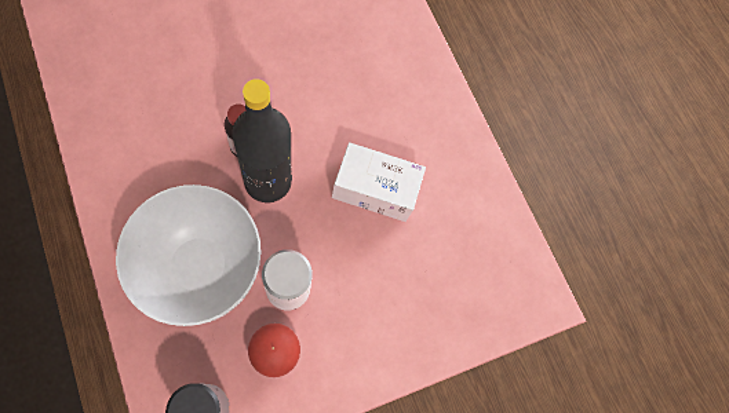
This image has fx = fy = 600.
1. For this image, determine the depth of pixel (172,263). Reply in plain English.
That's 889 millimetres.
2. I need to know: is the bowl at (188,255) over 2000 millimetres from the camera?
no
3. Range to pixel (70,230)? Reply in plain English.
Its depth is about 1618 millimetres.
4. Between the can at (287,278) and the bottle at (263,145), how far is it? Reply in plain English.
They're about 177 millimetres apart.
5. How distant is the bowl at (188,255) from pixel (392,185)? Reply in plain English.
I'd say 323 millimetres.
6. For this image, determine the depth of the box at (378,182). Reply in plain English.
Depth: 896 millimetres.
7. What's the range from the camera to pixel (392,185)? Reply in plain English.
Approximately 897 millimetres.
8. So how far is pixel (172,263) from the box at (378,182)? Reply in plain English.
329 millimetres
